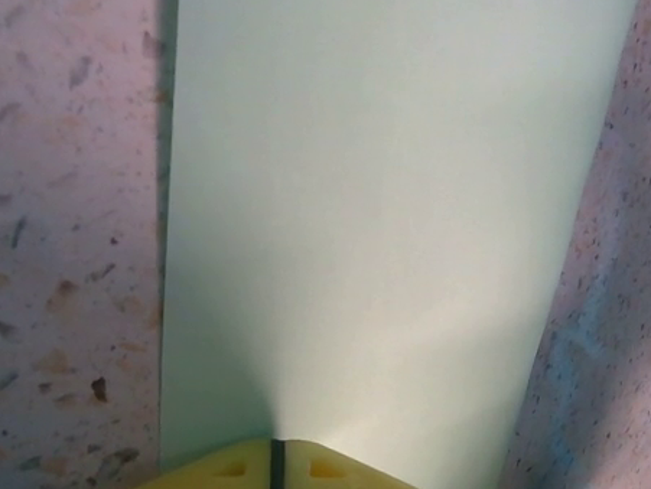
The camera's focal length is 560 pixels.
Between the point at (147, 29) and the point at (380, 297), the more distant from the lens is the point at (380, 297).
The point at (97, 107) is at a depth of 2.4 inches.
The 3D distance between the paper at pixel (387, 178) and the point at (97, 107) comes to 2.0 inches.
The camera sees the paper at pixel (387, 178) at a depth of 3.8 inches.
